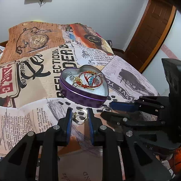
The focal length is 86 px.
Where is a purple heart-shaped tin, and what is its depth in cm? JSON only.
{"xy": [80, 96], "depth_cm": 14.9}
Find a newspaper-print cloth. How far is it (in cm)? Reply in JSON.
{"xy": [31, 89], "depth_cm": 16.5}
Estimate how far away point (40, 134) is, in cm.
7.0
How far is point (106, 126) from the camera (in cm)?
7.9
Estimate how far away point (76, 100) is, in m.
0.158
